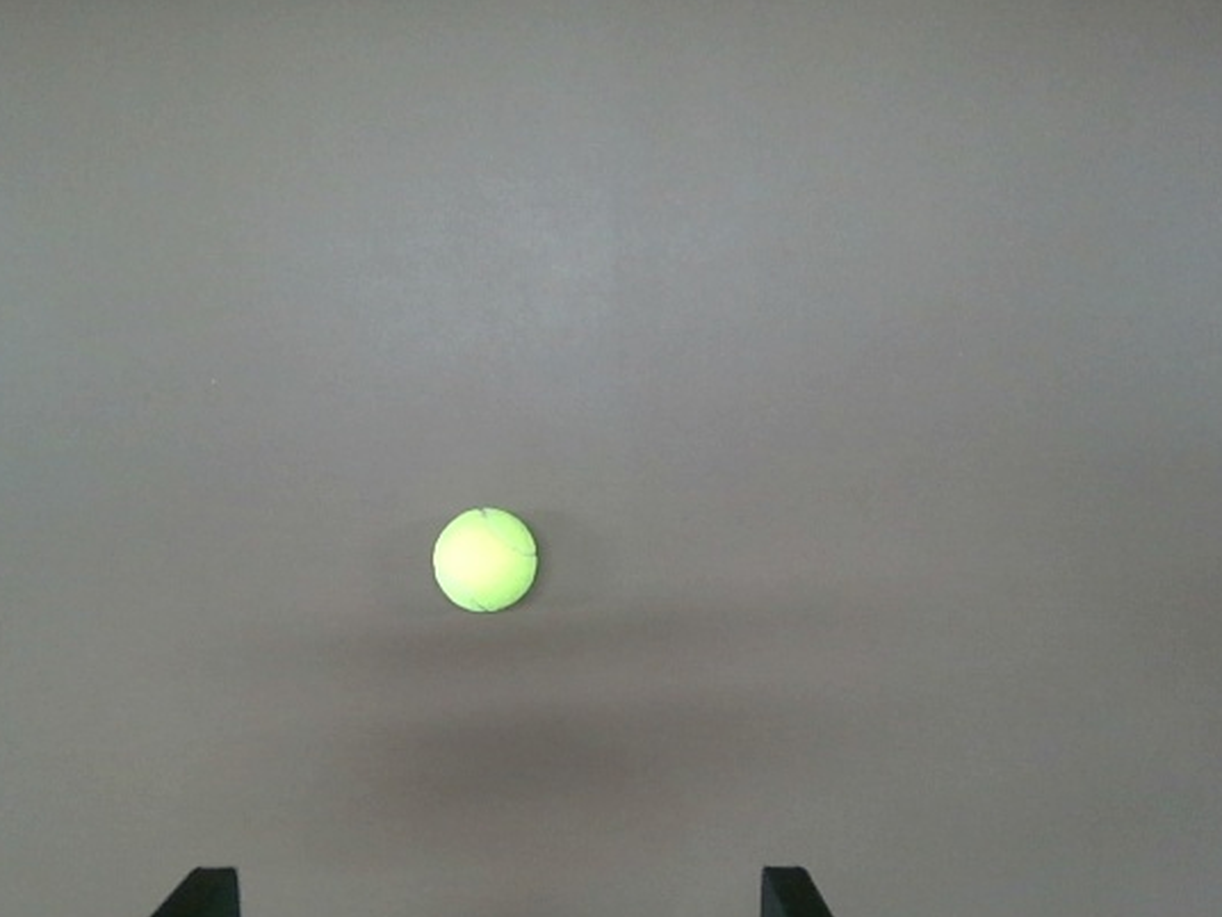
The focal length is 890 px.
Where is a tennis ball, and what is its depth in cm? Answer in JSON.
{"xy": [484, 548], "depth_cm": 55.0}
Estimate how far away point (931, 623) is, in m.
0.599
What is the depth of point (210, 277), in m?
0.570
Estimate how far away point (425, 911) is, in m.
0.637
